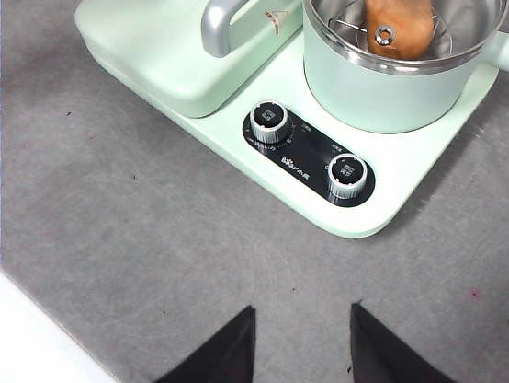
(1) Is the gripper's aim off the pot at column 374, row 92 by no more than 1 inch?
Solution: no
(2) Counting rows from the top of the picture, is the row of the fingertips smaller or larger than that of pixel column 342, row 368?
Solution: smaller
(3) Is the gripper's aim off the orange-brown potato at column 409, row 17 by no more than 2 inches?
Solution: no
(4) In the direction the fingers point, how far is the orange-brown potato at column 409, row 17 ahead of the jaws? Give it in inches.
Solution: 9.6 inches
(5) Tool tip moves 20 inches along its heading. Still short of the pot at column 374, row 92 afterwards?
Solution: no
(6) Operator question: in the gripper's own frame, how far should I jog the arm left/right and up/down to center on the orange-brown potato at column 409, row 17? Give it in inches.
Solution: right by 3.2 inches / up by 3.9 inches
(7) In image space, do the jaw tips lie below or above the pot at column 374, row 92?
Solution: below
